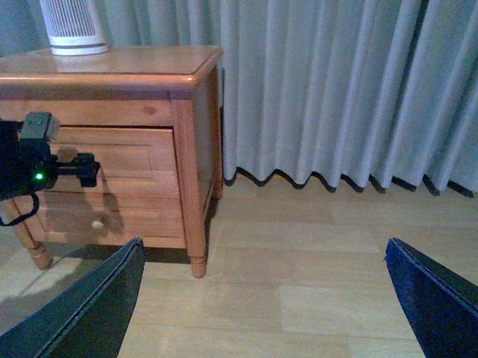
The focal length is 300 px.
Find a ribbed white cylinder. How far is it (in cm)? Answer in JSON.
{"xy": [72, 25], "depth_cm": 63.9}
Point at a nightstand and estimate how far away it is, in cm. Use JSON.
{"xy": [187, 81], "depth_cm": 46.5}
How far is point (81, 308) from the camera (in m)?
0.068
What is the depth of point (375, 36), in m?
0.850
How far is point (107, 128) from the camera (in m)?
0.521
